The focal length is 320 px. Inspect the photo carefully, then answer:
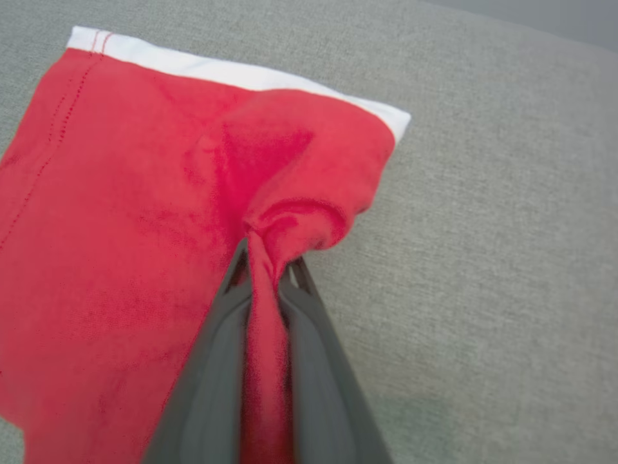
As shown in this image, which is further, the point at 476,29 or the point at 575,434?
the point at 476,29

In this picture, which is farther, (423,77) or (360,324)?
(423,77)

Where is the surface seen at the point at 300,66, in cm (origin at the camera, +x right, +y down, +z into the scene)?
(-0.5, -10.1, 19.0)

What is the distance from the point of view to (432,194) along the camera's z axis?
16.8 centimetres

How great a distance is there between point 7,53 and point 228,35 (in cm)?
15.1

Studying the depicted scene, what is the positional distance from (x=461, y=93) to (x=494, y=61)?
40 mm

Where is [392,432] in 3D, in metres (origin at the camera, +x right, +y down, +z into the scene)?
(0.035, 0.083, 0.135)

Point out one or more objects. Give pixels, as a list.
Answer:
- garment (129,226)

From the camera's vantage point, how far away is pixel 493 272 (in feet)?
0.519

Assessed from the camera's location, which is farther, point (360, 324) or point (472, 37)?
point (472, 37)

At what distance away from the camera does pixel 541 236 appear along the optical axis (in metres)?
0.167

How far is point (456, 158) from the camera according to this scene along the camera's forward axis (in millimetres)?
177

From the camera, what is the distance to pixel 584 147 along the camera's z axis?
0.189 metres

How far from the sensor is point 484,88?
197mm

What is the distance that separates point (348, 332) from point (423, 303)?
37 millimetres

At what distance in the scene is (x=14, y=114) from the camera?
16.4 cm

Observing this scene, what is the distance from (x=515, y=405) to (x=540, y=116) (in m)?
0.156

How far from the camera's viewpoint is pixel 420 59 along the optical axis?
0.660ft
